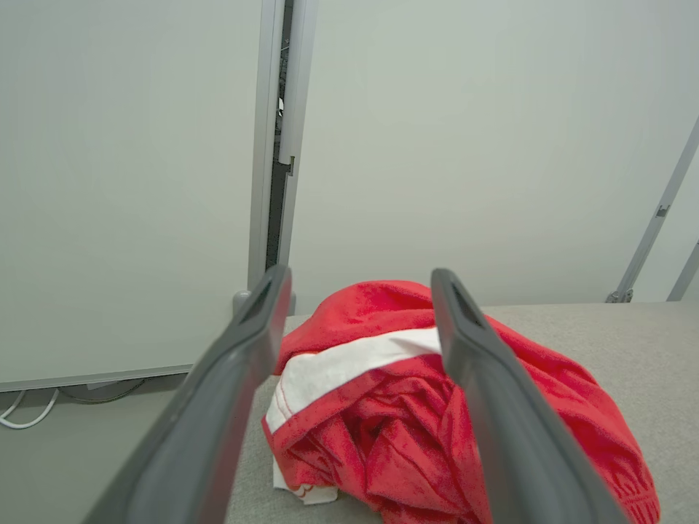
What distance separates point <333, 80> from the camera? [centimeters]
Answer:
57.6
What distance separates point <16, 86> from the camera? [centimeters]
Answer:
45.4
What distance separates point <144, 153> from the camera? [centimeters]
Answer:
53.9
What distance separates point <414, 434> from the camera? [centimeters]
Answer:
20.2
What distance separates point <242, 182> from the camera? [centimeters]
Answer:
60.5
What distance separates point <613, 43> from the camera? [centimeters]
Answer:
69.6
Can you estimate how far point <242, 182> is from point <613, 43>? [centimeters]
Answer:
80.3
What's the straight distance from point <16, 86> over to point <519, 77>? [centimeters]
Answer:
80.0
